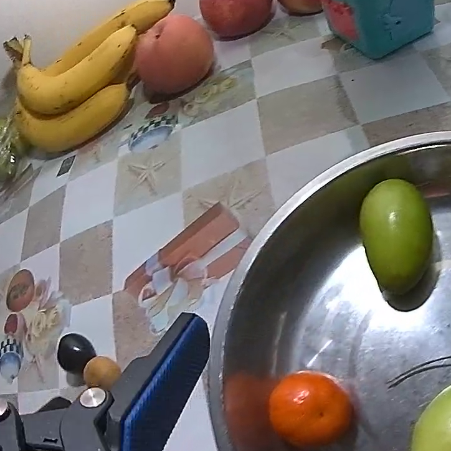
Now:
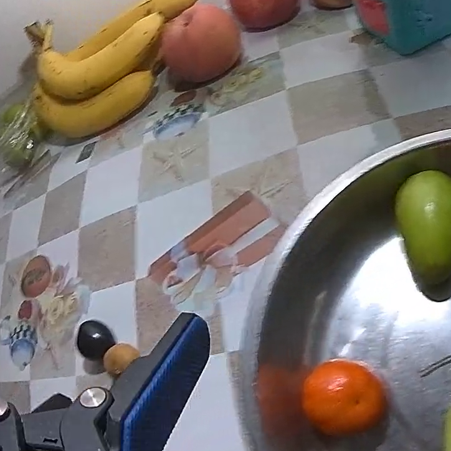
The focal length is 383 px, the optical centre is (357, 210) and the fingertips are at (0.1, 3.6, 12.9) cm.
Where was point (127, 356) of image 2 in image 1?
[105, 369]
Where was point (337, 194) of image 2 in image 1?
[298, 206]
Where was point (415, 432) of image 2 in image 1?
[383, 442]
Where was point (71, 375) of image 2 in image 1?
[55, 388]
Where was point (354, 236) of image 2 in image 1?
[321, 246]
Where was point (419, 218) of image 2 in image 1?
[382, 228]
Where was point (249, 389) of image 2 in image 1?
[217, 401]
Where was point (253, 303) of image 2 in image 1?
[220, 316]
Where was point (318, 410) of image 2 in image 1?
[284, 423]
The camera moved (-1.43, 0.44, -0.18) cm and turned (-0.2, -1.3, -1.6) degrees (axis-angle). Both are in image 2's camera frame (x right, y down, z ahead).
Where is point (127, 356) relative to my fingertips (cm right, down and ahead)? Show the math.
Same point in image 1: (105, 369)
Lens distortion: too large to triangulate
Depth ≈ 18.1 cm
Right of the camera ≈ -13.4 cm
Down from the camera ≈ 8.5 cm
Offset = (right, down, depth) − fingertips = (-13.4, 8.5, 18.1) − (0.1, 3.6, 12.9) = (-13.5, 4.9, 5.2) cm
Would closing now pinch that exact spot? no
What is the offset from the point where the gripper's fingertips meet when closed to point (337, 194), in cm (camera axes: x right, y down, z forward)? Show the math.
Same point in image 1: (298, 206)
Lens distortion: small
With the camera's turn undone = (298, 206) rotated by (0.2, 1.3, 1.6) degrees = (307, 203)
Disparity in x = 307 − 337 = -30 px
Pixels from centre = 307 − 357 = -50 px
Depth = (focal length × move right − pixels from centre × move ahead) ÷ disparity = (383 × (-1.43) − (-50) × (-0.18)) ÷ (-30) = (-547.69 − 9) ÷ (-30) = -556.69 ÷ (-30) = 18.6 cm
Right of the camera = (x − centre x) × depth ÷ focal length = (337 − 357) × 18.6 ÷ 383 = -1.0 cm
Down from the camera = (y − centre y) × depth ÷ focal length = (194 − 210) × 18.6 ÷ 383 = -0.8 cm
Offset = (right, down, depth) − fingertips = (-1.0, -0.8, 18.6) − (0.1, 3.6, 12.9) = (-1.1, -4.4, 5.7) cm
Would closing now pinch that exact spot? no
